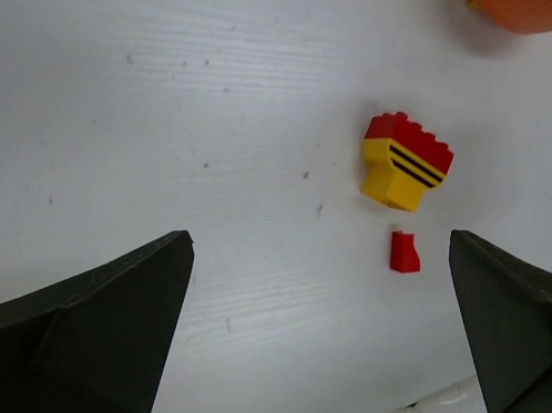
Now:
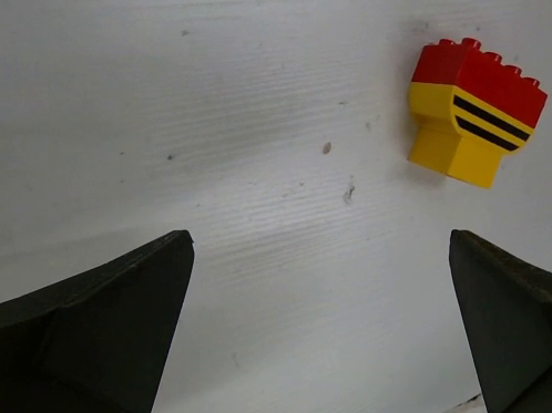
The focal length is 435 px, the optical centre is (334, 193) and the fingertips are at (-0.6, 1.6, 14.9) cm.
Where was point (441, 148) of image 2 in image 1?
[382, 182]
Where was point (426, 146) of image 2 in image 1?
[372, 182]
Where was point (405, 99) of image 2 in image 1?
[359, 150]
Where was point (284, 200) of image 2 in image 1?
[274, 209]
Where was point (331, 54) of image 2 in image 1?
[313, 115]
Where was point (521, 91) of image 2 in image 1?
[435, 149]
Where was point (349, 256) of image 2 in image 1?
[317, 257]
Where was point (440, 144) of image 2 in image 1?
[381, 179]
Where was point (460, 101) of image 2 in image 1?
[394, 149]
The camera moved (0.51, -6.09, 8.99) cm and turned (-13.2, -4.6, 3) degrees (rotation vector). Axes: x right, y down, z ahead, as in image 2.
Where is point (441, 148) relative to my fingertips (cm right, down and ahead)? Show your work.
Match in image 1: (382, 182)
Lens distortion: small
Corrected for the turn = (382, 182) rotated by (13.2, 4.6, -3) degrees = (417, 75)
Disparity in y = 75 - 148 = -73 px
Pixels from centre = 75 - 193 = -118 px
Depth = (focal length * move down - pixels from centre * move ahead) / disparity = (435 * (-6.09) - (-118) * 8.99) / (-73) = (-2649.15 - (-1060.82)) / (-73) = -1588.33 / (-73) = 21.8 cm
Right of the camera = (x - centre x) * depth / focal length = (441 - 334) * 21.8 / 435 = 5.4 cm
Down from the camera = (y - centre y) * depth / focal length = (148 - 193) * 21.8 / 435 = -2.3 cm
Offset = (right, down, depth) - fingertips = (5.4, -2.3, 21.8) - (-0.6, 1.6, 14.9) = (6.0, -3.9, 6.9) cm
Between the fingers? no
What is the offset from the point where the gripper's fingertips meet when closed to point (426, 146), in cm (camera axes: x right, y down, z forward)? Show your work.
Match in image 1: (372, 182)
Lens distortion: small
Corrected for the turn = (372, 182) rotated by (13.2, 4.6, -3) degrees = (406, 76)
Disparity in y = 76 - 146 = -70 px
Pixels from centre = 76 - 193 = -117 px
Depth = (focal length * move down - pixels from centre * move ahead) / disparity = (435 * (-6.09) - (-117) * 8.99) / (-70) = (-2649.15 - (-1051.83)) / (-70) = -1597.32 / (-70) = 22.8 cm
Right of the camera = (x - centre x) * depth / focal length = (426 - 334) * 22.8 / 435 = 4.8 cm
Down from the camera = (y - centre y) * depth / focal length = (146 - 193) * 22.8 / 435 = -2.5 cm
Offset = (right, down, depth) - fingertips = (4.8, -2.5, 22.8) - (-0.6, 1.6, 14.9) = (5.4, -4.1, 7.9) cm
Between the fingers? no
